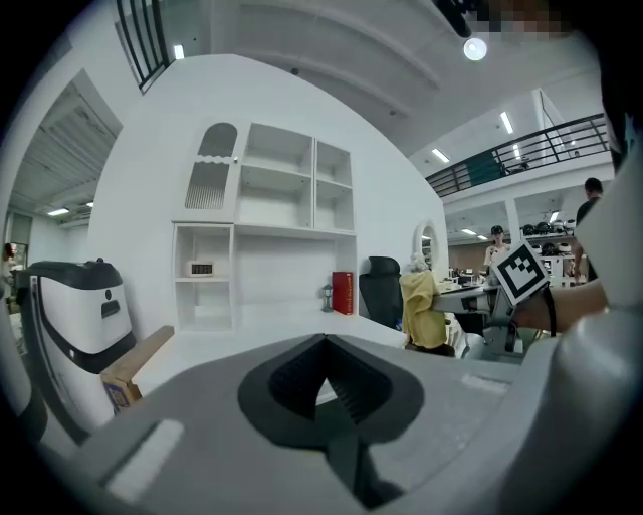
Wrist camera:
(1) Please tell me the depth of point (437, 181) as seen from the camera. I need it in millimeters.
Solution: Somewhere near 3385 millimeters.
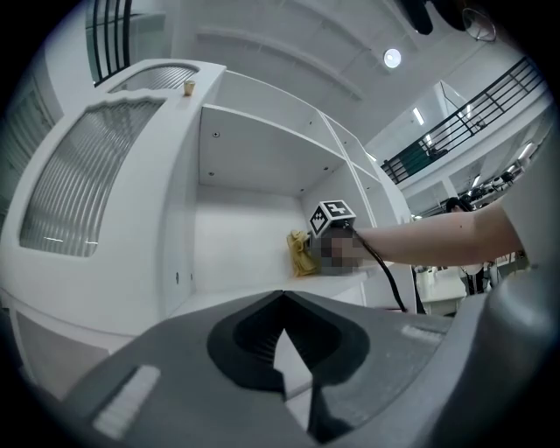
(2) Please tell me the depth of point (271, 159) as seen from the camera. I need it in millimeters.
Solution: Somewhere near 321 millimeters.
